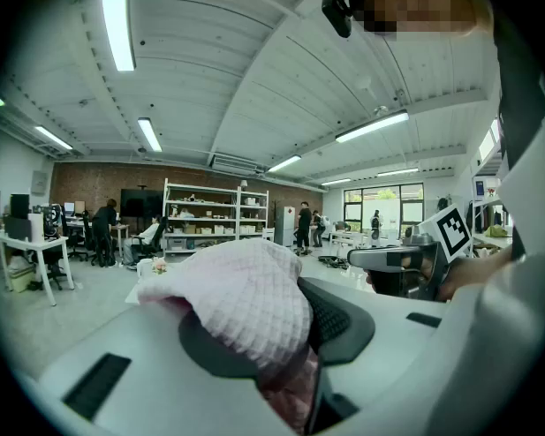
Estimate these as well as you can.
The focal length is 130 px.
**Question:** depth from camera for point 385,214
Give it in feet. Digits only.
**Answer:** 15.3

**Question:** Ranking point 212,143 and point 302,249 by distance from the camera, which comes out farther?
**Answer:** point 302,249

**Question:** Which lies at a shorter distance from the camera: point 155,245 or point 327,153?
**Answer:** point 155,245

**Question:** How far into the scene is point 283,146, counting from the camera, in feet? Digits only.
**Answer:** 10.6

